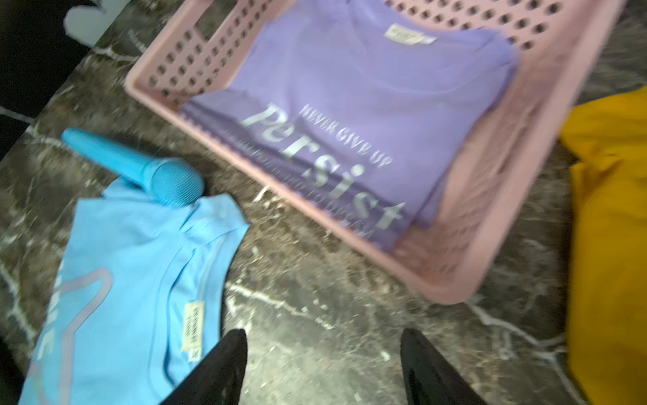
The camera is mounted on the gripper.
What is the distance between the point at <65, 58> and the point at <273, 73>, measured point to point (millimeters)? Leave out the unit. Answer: 384
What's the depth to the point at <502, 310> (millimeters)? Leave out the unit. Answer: 190
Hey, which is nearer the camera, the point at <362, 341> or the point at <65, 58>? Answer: point at <362, 341>
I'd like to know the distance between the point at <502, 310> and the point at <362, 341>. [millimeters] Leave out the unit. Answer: 120
